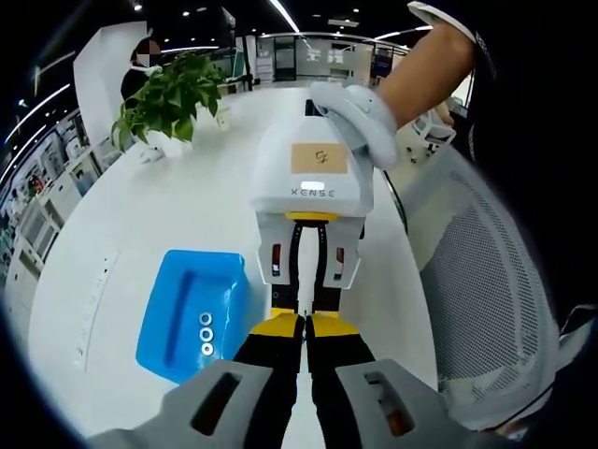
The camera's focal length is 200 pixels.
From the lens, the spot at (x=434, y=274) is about 27.0 cm away.
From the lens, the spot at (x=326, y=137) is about 8.9 cm away.
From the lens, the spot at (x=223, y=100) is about 117.3 cm away.
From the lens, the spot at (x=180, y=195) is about 39.7 cm away.
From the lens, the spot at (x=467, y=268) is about 20.5 cm away.
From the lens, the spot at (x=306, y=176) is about 8.6 cm away.
